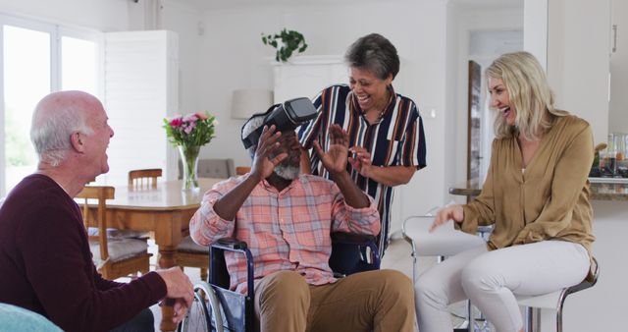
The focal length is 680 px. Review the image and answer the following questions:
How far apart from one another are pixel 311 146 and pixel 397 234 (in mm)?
4760

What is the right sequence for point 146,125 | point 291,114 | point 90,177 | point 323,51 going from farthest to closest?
1. point 323,51
2. point 146,125
3. point 291,114
4. point 90,177

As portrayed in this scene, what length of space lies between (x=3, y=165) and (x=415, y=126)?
378 centimetres

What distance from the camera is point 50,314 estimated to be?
1.39m

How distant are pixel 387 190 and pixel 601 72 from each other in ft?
3.95

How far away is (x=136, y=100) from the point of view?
612 centimetres

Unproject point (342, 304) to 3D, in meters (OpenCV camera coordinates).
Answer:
(0.09, 0.43, 2.11)

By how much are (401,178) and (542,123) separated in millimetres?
540

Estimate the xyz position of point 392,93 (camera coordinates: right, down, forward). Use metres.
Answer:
(0.29, -0.27, 2.53)

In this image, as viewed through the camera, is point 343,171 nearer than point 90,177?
No

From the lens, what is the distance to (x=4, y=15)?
5113mm

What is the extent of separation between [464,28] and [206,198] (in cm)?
615

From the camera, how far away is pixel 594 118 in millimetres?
2988

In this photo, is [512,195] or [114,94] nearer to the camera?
[512,195]

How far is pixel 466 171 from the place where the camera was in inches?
313

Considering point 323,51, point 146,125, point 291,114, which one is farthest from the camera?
point 323,51

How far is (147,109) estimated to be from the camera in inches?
239

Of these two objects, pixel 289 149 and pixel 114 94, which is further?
pixel 114 94

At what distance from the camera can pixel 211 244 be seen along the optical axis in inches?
85.5

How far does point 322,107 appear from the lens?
255 cm

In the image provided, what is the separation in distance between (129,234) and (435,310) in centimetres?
242

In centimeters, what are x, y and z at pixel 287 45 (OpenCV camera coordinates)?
(-27, -125, 707)

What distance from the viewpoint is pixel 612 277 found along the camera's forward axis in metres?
2.82
